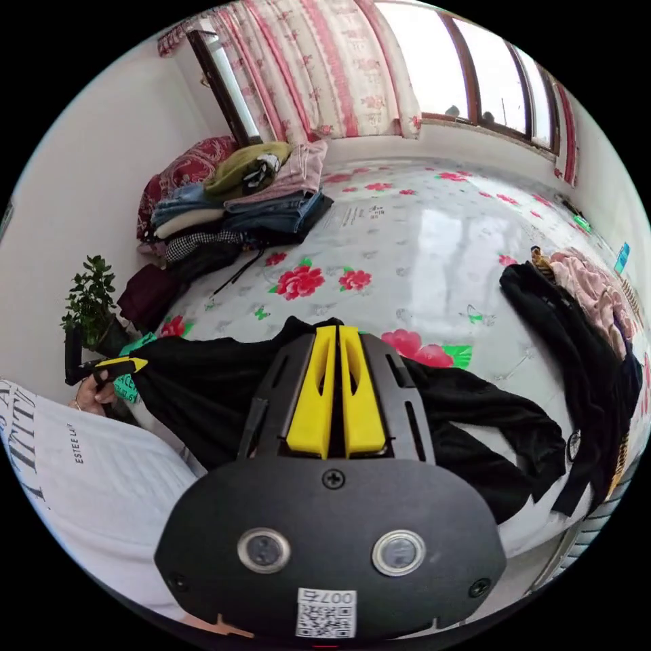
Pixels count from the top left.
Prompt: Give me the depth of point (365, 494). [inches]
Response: Roughly 1.6 inches.

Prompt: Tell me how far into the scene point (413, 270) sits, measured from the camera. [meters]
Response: Close to 0.501 meters.

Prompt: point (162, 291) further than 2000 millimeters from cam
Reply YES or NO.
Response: NO

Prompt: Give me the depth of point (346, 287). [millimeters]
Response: About 523 millimeters from the camera.

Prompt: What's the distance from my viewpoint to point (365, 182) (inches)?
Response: It's 40.0 inches away.

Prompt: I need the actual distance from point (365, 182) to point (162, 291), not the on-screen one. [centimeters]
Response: 133.4 centimeters or so.

